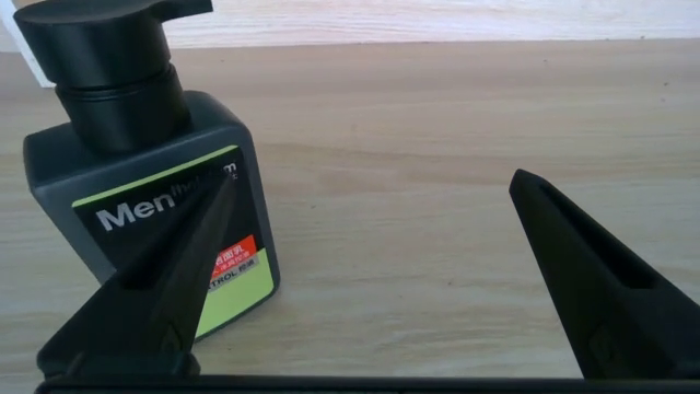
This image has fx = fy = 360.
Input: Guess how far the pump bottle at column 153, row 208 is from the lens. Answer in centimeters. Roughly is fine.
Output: 12
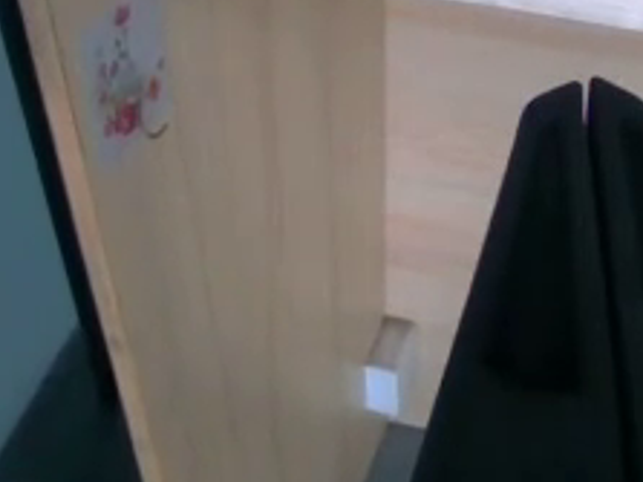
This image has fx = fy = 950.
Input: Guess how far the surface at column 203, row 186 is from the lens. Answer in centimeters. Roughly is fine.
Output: 58
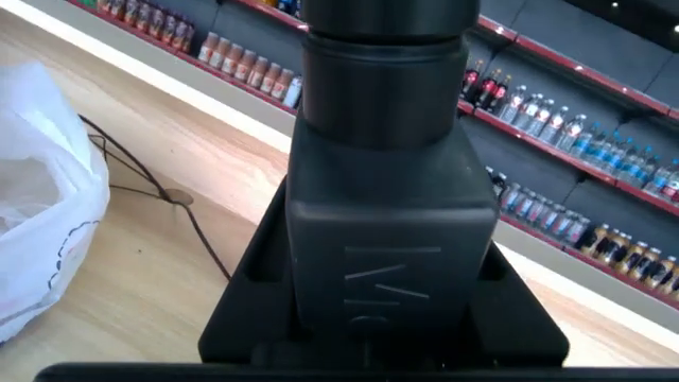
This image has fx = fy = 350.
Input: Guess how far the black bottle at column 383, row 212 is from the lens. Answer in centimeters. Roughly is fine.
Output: 6
